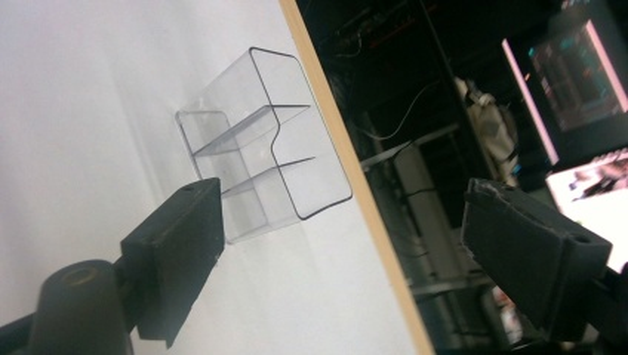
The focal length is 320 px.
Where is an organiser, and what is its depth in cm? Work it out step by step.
Pixel: (259, 139)
Edges: (227, 68), (291, 224)
Span in pixels = sqrt((291 - 227)^2 + (224 - 68)^2) = 169 px
Real span ≈ 12.5 cm
Depth = focal length * real span / span in pixels = 320 * 12.5 / 169 = 23.7 cm
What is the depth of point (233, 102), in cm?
24.2
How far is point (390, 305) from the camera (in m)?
0.448
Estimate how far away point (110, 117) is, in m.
0.236
